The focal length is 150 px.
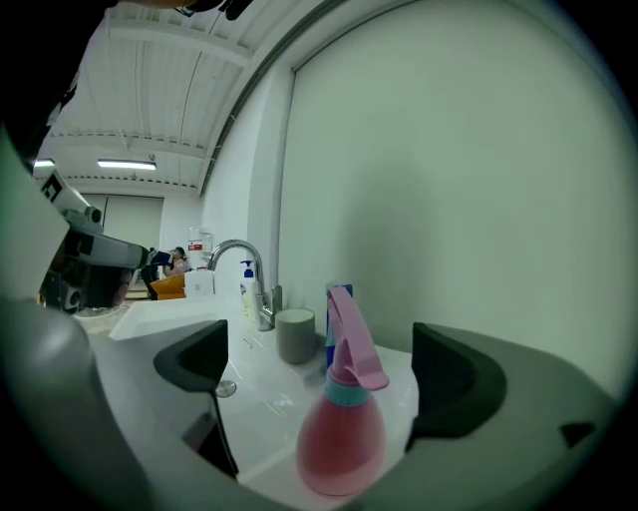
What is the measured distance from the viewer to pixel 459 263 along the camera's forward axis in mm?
257

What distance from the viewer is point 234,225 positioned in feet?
2.530

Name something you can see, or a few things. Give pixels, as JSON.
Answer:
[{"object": "spray bottle", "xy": [341, 424]}]

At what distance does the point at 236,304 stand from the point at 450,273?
0.761 metres

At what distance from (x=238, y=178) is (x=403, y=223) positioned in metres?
0.901

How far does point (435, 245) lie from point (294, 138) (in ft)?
2.650

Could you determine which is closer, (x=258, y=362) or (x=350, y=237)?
(x=258, y=362)

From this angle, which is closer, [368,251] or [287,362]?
[287,362]

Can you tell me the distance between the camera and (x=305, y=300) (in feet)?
1.926

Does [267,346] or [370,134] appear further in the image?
[370,134]

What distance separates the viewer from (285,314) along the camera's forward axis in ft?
0.968

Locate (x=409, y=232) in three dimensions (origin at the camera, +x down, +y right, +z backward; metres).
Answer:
(-0.048, 0.220, -0.336)

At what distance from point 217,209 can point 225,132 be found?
1359mm

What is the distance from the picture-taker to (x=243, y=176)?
714 mm

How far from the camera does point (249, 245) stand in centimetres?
38.0

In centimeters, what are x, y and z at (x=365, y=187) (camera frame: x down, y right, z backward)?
(-19.2, 13.6, -41.8)

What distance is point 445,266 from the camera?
0.278m

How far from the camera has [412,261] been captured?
13.00 inches
